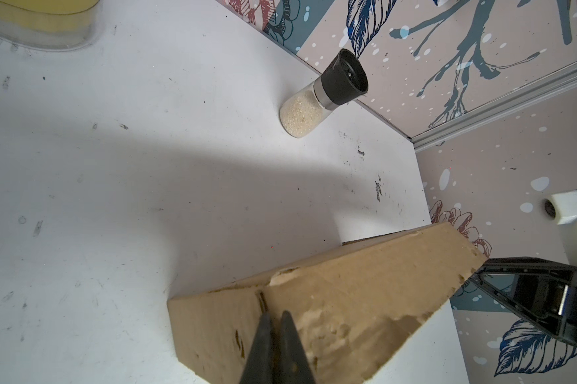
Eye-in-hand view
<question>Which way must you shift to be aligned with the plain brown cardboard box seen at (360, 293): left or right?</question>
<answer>From what I can see, right.</answer>
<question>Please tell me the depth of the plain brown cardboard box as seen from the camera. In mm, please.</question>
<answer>It's roughly 126 mm from the lens.</answer>
